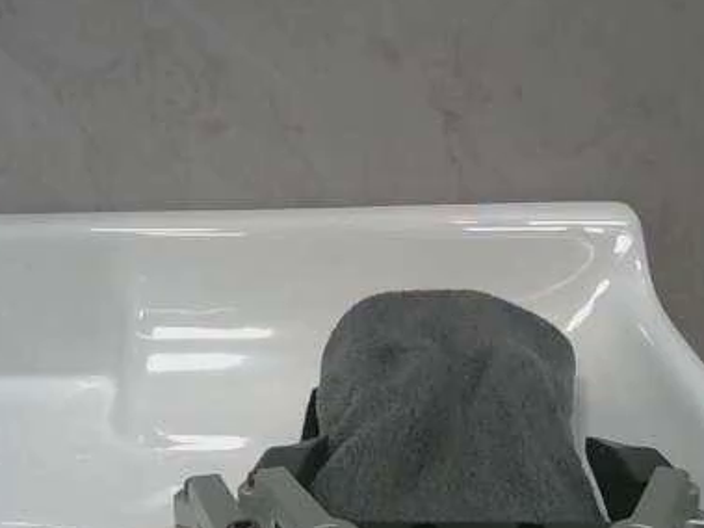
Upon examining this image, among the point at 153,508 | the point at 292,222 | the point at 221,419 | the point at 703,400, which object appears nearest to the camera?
the point at 703,400

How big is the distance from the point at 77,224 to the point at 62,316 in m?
0.04

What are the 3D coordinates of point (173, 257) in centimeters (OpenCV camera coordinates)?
(-7.4, -0.2, 31.3)

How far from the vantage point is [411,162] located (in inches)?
12.53

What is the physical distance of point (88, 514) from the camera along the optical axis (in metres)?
0.25

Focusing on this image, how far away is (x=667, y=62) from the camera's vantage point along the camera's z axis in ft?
0.97

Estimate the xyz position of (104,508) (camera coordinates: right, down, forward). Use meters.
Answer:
(-0.084, 0.084, 0.252)

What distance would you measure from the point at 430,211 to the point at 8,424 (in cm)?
19.4

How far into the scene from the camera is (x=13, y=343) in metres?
0.32

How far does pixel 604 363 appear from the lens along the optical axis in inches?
10.23

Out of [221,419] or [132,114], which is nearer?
[221,419]

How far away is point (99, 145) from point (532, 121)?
18.6 cm

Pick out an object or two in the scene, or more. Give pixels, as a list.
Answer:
- small dark grey towel (452, 406)

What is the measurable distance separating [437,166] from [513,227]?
0.04 metres

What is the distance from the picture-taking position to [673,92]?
30.0 centimetres

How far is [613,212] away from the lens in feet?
0.99

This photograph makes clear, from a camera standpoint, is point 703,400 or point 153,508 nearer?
point 703,400

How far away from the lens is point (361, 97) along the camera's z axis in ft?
1.02
